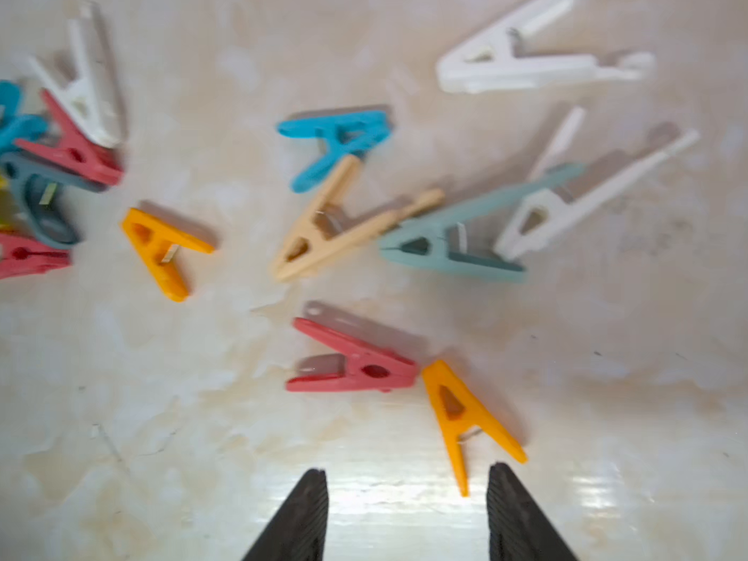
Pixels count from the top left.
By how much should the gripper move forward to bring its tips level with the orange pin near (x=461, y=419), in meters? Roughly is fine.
0.05 meters

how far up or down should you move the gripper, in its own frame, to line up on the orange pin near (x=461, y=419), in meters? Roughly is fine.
down 0.02 meters

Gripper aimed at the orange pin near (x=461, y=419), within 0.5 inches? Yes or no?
no

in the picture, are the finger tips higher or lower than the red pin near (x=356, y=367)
lower

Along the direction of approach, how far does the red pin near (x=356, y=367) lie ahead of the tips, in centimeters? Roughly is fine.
6 centimeters

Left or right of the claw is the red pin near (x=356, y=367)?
left

